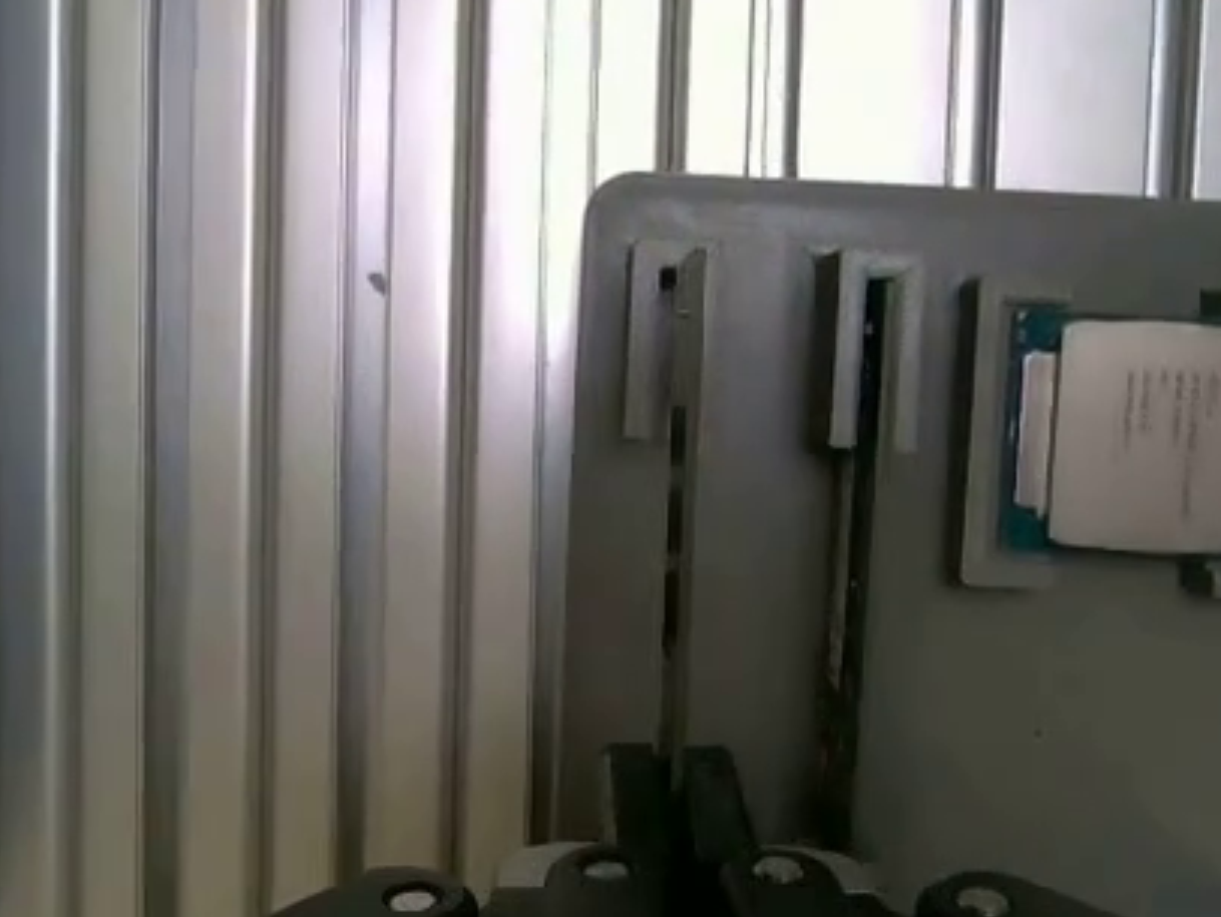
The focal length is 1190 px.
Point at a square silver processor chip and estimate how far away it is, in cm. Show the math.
Pixel: (1159, 398)
Edges: (1145, 550), (1163, 322)
Size in pixels = √((1163 - 1145)² + (550 - 322)²) = 229 px
Real size ≈ 4.2 cm
Depth = focal length × real size / size in pixels = 1190 × 4.2 / 229 = 21.8 cm
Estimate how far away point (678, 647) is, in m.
0.232
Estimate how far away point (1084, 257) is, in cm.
22.7
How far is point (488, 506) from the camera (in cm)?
24.1
